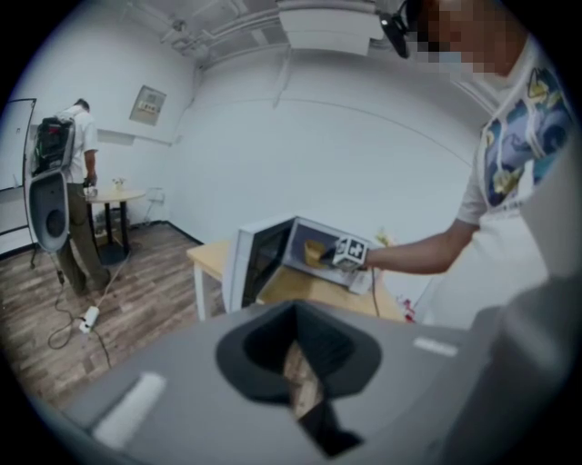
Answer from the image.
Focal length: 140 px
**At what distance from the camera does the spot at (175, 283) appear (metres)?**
approx. 1.060m

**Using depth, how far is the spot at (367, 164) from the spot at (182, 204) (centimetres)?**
approx. 257.3cm

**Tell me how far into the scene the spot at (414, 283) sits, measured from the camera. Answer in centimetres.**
approx. 110.7cm

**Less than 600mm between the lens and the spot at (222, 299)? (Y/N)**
N

